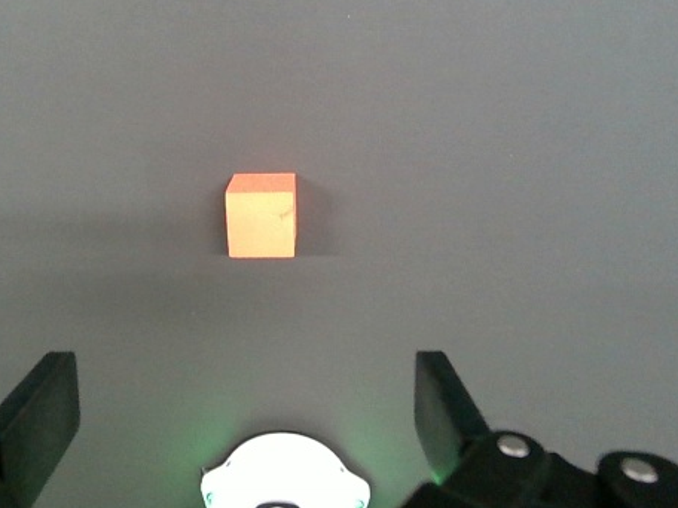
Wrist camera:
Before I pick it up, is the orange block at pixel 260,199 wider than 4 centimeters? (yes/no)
Yes.
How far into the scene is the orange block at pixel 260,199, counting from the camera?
51.2 centimeters.
